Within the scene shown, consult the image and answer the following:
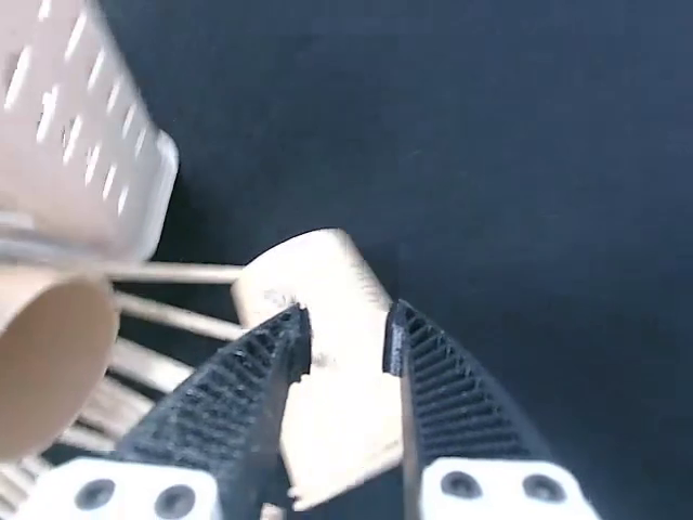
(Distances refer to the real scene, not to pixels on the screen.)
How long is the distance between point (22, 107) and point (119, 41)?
0.159m

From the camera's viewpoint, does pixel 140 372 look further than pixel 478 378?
Yes

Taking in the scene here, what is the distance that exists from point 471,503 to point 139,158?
0.638 ft

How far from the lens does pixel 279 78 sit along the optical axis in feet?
0.890

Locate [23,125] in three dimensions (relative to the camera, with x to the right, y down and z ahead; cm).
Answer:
(-9.2, -3.7, 14.4)

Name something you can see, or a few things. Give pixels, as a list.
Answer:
- tan paper cup (326, 272)

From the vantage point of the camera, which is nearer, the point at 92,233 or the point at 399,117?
the point at 92,233

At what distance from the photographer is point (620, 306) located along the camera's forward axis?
24.4 centimetres

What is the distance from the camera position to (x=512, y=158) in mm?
261

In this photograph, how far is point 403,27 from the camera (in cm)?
27.9

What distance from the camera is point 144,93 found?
0.270 m

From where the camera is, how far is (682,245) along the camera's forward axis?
251mm

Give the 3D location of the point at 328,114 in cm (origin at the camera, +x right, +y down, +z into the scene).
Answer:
(-0.6, -7.5, 26.7)

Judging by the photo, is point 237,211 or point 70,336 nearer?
point 70,336

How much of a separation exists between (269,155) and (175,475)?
0.669ft

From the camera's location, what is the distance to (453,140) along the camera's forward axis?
0.865ft

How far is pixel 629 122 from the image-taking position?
0.873 feet

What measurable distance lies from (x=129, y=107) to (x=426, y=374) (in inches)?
6.45
